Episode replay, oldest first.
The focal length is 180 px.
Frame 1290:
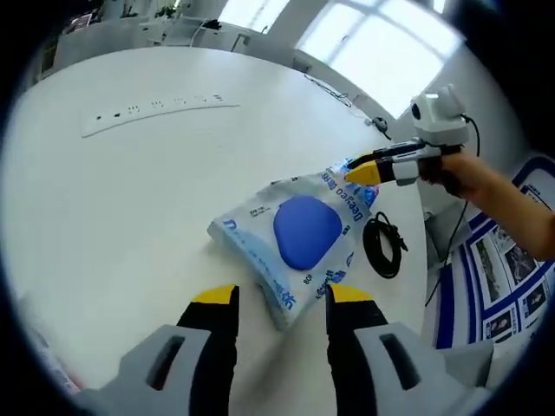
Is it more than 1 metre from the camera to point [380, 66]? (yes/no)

yes

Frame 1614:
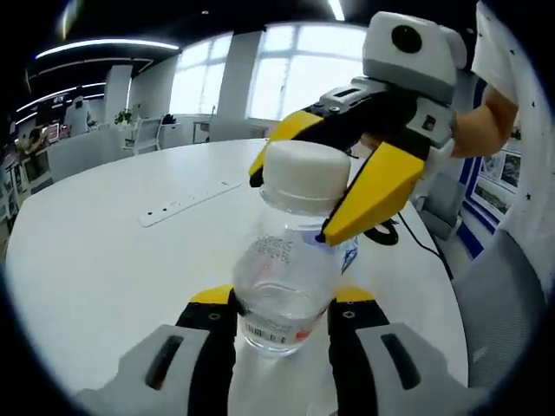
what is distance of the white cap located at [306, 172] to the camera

about 0.058 metres

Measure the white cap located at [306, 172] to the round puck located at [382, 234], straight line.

about 0.364 metres

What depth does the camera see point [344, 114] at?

about 0.095 metres

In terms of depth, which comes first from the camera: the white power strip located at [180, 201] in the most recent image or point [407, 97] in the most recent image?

point [407, 97] in the most recent image

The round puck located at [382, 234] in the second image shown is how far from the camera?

about 0.349 metres

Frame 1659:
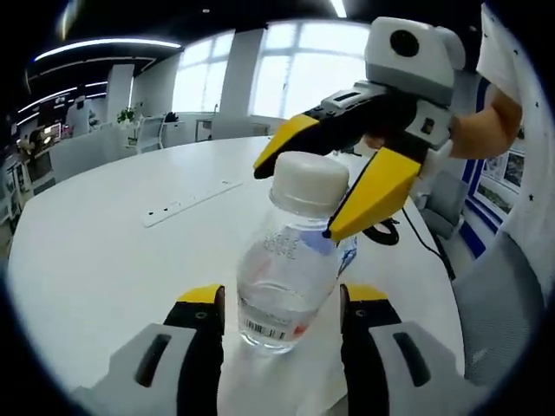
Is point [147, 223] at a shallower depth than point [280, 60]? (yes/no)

yes

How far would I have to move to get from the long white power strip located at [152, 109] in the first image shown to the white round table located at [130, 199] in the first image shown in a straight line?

about 0.172 metres

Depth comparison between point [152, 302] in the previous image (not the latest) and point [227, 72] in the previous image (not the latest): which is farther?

point [227, 72] in the previous image (not the latest)

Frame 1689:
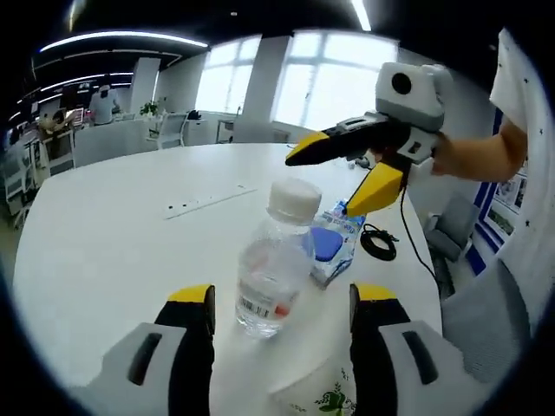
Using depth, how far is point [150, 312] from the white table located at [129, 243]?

about 0.143 metres

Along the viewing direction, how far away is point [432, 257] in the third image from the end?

about 0.313 metres

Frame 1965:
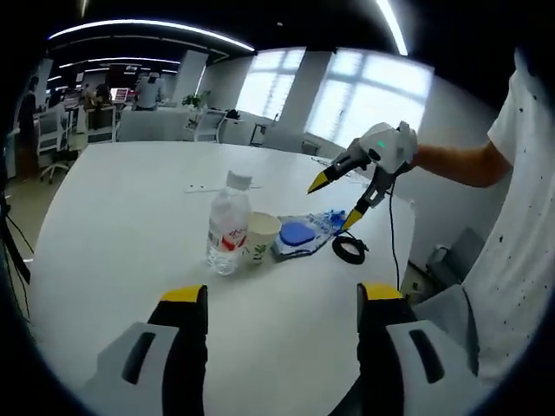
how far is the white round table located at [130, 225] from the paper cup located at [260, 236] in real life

about 0.282 metres

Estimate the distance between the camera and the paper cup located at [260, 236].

about 0.299 metres

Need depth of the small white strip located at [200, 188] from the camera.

about 0.509 metres

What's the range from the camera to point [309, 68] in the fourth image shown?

about 2.197 metres

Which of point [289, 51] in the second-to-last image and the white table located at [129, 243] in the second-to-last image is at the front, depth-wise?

the white table located at [129, 243] in the second-to-last image

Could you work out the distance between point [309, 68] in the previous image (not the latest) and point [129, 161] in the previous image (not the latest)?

about 2.748 metres

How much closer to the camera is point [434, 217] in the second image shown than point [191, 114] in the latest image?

0.986 metres

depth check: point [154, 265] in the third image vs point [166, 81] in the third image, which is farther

point [166, 81] in the third image

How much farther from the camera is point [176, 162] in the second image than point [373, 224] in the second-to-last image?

0.091 metres

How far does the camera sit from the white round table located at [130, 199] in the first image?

about 0.125 metres

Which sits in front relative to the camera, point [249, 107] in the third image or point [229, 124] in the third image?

point [229, 124] in the third image

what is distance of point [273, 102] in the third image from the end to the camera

about 2.446 metres

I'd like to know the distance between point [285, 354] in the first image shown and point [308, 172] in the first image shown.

about 0.251 metres

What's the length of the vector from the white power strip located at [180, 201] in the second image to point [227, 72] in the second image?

about 3.222 metres

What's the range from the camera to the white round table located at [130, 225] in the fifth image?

about 0.280 metres

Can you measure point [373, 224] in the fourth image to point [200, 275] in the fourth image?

about 0.478 metres

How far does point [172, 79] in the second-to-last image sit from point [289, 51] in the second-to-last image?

about 4.133 metres

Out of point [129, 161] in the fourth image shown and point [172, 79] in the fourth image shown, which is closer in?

point [129, 161] in the fourth image shown

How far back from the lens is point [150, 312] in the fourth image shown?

about 0.149 metres

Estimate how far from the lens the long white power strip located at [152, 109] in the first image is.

about 0.197 metres

